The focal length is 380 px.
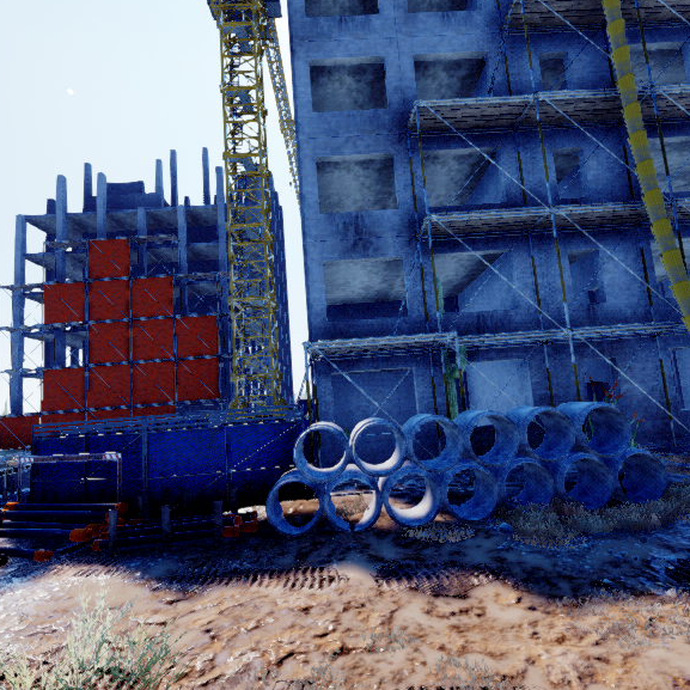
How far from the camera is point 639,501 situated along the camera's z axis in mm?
8185

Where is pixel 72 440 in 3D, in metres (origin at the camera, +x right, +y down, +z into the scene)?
(-7.40, 2.61, 10.42)

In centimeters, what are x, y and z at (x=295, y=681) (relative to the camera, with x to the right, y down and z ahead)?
(-49, 337, 373)

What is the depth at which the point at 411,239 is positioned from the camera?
13.9 m

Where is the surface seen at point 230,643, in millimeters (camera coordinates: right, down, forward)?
(-1360, 3550, 4441)

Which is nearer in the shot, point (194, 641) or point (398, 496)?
point (194, 641)

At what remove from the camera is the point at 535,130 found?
14.6 meters

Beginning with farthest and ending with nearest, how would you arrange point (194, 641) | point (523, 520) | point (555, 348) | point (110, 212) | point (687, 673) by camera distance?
point (110, 212), point (555, 348), point (523, 520), point (194, 641), point (687, 673)

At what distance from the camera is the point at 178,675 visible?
407 centimetres

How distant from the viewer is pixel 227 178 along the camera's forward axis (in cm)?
2615

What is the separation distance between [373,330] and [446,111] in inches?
312

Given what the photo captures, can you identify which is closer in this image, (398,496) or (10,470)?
(398,496)

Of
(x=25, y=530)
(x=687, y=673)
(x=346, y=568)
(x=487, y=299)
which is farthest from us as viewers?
(x=487, y=299)

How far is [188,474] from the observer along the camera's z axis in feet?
31.1

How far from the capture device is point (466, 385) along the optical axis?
20995 mm

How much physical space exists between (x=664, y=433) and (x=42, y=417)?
43803 millimetres

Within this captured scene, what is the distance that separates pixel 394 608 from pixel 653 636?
2899 mm

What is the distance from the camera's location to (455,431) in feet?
27.6

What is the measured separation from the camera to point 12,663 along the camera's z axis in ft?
14.6

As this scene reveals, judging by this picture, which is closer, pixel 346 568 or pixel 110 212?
pixel 346 568

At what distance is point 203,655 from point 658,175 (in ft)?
80.2

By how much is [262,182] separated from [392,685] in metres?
27.3

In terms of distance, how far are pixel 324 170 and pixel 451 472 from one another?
42.9 feet
